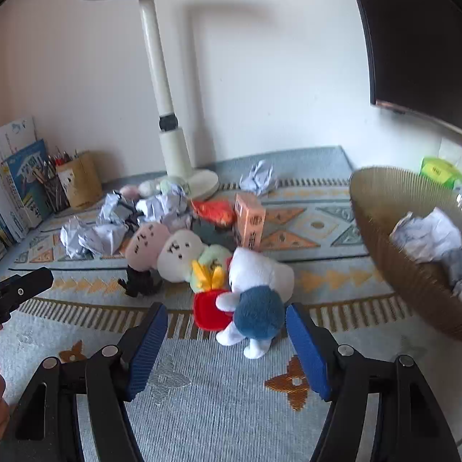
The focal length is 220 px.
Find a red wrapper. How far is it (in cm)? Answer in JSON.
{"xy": [216, 210], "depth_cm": 24.0}
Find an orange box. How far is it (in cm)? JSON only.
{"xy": [250, 221], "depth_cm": 21.5}
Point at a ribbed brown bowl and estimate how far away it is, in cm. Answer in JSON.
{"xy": [403, 267], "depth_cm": 10.8}
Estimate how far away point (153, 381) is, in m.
0.14
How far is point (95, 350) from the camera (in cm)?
16.6
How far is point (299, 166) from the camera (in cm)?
41.0
